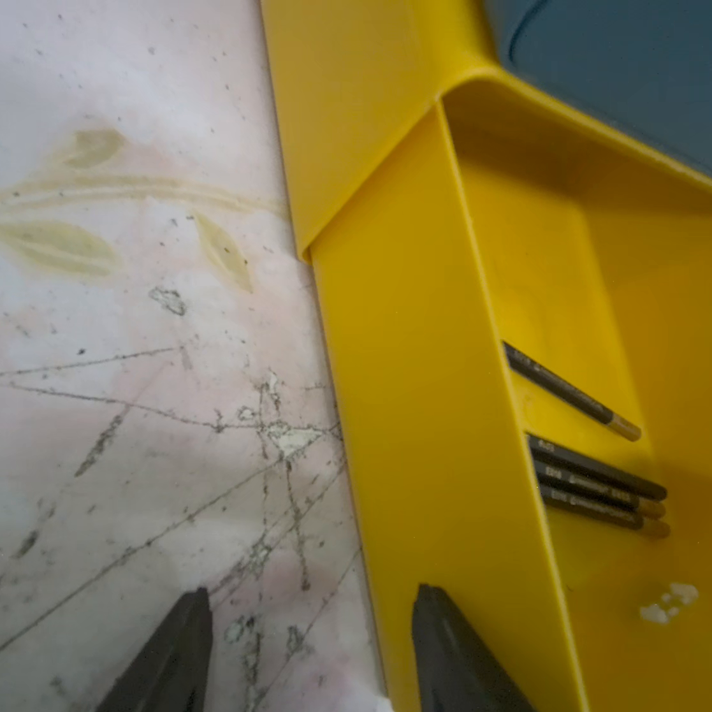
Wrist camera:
With respect to the fingers, the black pencil at (523, 364) is located on the right.
The distance from the camera to the yellow lowest drawer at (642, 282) is 0.21m.
Per the wrist feed, pointing the jaws at the black pencil at (523, 364) needs a move up.
In the wrist camera view, aligning the jaws with the yellow lowest drawer takes a move of 0.16m right and 0.03m up.
Only counting the approach direction, the black pencil at (523, 364) is forward of the fingertip plane by 0.09m.
